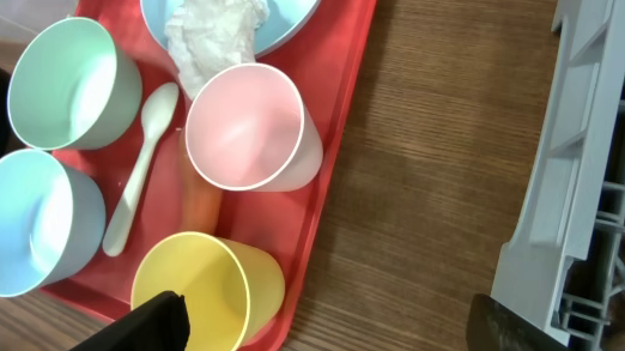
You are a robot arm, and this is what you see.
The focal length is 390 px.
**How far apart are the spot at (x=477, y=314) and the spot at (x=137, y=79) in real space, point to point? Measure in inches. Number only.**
13.5

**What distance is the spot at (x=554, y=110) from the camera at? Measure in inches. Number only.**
8.5

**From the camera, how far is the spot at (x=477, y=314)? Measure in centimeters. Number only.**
8.8

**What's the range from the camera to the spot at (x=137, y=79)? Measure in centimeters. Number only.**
34.7

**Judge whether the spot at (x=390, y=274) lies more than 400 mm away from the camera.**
No.

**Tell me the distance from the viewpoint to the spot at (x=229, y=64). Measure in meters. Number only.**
0.296

